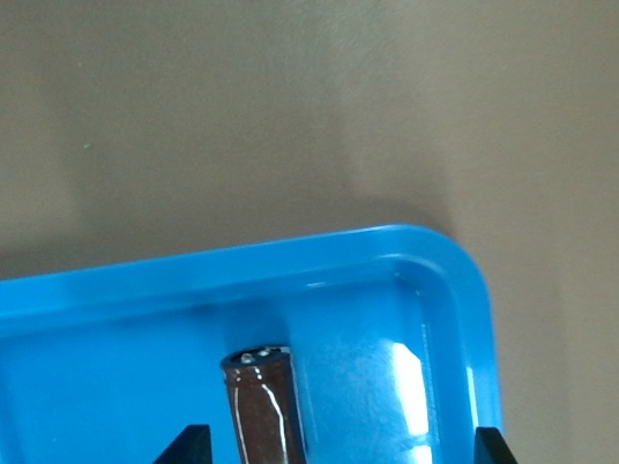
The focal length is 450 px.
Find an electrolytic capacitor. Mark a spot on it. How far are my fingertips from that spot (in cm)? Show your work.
Where the fingertips would meet: at (342, 451), depth ≈ 16.4 cm
Electrolytic capacitor: at (267, 427), depth ≈ 18.1 cm
Ahead = object depth - fingertip depth = 18.1 - 16.4 = 1.7 cm
Right of the fingertips ≈ -3.2 cm
Down from the fingertips ≈ -0.3 cm
Total distance = sqrt(ahead^2 + right^2 + down^2) = sqrt(1.7^2 + (-3.2)^2 + (-0.3)^2) = 3.6 cm
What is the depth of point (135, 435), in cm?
20.7
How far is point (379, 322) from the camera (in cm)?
20.4
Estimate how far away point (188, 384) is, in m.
0.205
